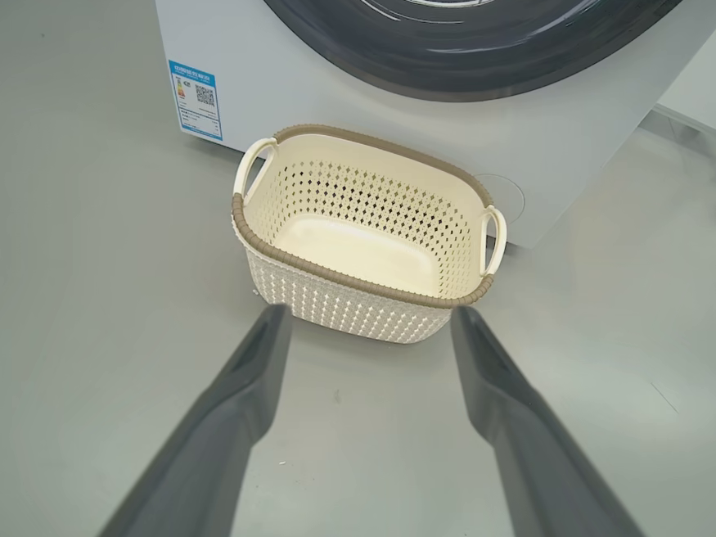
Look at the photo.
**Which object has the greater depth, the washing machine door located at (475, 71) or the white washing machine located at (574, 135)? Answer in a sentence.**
The white washing machine is further.

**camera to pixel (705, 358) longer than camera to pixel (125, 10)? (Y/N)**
N.

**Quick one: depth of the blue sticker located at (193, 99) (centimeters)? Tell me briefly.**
About 57.7 cm from the camera.

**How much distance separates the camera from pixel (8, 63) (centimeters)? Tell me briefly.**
Somewhere near 68.7 cm.

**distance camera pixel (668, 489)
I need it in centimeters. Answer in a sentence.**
It's about 48.1 cm away.

